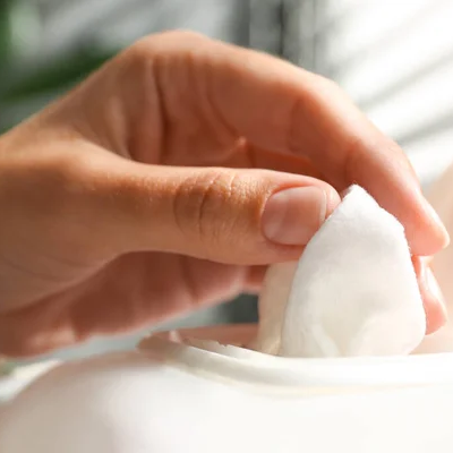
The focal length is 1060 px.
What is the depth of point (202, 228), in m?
0.328
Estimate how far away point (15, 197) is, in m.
0.386
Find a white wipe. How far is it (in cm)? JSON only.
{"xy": [345, 290], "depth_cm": 28.1}
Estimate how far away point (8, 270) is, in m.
0.412
